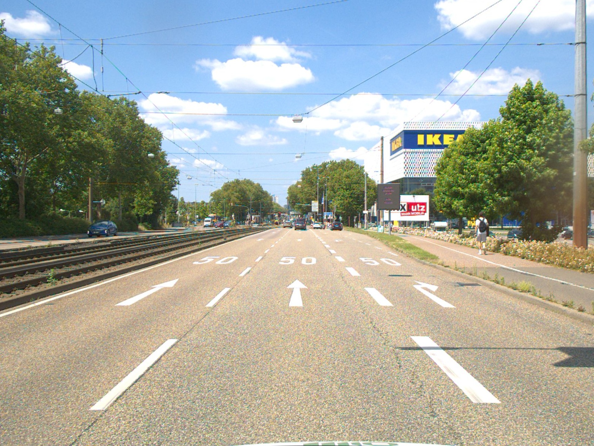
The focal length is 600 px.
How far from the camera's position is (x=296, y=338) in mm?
8202

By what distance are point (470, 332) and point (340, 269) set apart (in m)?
11.3

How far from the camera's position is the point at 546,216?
26.1 metres

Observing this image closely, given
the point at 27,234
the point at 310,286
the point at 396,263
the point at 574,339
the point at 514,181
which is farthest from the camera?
the point at 27,234

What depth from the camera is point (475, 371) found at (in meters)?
6.41

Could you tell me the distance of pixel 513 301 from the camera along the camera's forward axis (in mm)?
12161

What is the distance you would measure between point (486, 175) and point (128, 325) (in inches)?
832

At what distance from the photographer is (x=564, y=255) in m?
19.0

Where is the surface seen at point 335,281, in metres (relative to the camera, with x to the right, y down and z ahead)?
(1.04, 1.50, 16.09)

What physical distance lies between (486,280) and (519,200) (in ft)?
42.6

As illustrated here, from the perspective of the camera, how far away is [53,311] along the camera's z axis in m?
10.8

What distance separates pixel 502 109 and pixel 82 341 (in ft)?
76.8

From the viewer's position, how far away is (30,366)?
6783 millimetres

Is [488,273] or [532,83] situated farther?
[532,83]

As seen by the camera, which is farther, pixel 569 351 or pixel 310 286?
pixel 310 286

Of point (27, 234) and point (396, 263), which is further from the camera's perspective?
point (27, 234)

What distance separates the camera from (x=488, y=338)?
820cm

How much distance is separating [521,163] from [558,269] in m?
8.94

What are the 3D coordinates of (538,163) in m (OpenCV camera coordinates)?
(10.05, -2.35, 24.60)

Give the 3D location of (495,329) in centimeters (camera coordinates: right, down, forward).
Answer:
(299, 152, 893)

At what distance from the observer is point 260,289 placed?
13.9 meters

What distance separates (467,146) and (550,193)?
12.3 metres

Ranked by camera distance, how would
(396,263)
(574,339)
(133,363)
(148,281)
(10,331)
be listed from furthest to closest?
(396,263)
(148,281)
(10,331)
(574,339)
(133,363)
